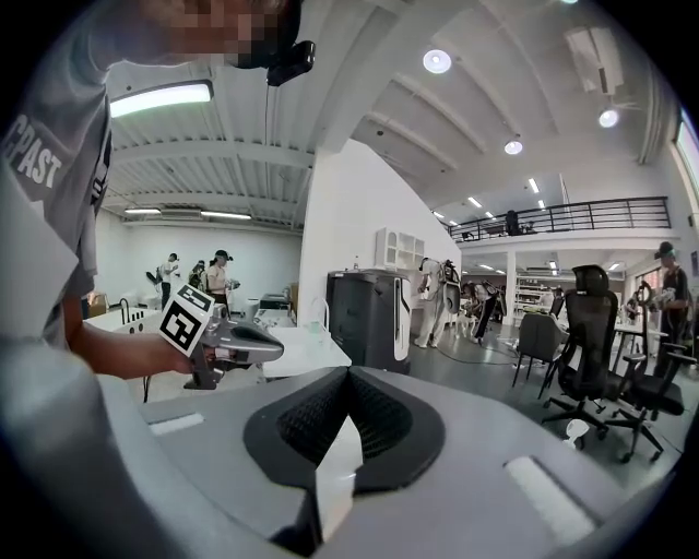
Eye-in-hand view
Q: Compare the depth of the spot at pixel (223, 360) and the spot at pixel (357, 305). Which is farther?
A: the spot at pixel (357, 305)
Q: Compare the depth of the spot at pixel (286, 233) and the spot at pixel (359, 328). Which is farther?
A: the spot at pixel (286, 233)
Q: Compare the depth of the spot at pixel (205, 341) and the spot at pixel (308, 256). Which is farther?
A: the spot at pixel (308, 256)
Q: Where along the depth axis is the spot at pixel (261, 305), counting from the camera?
A: 2.32 m
